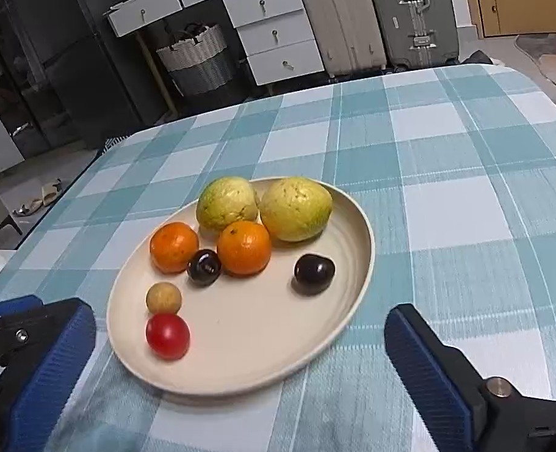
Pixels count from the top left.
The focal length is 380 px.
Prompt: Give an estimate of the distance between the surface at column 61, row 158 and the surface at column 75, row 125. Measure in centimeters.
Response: Estimated: 31.5 cm.

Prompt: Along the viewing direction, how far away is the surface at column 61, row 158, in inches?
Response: Maybe 90.7 in.

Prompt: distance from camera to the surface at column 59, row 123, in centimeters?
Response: Looks like 227.0 cm.

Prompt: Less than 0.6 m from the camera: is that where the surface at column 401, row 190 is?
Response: yes

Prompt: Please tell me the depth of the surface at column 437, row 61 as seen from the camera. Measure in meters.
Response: Roughly 1.548 m from the viewpoint.

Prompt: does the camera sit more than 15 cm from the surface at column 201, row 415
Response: yes

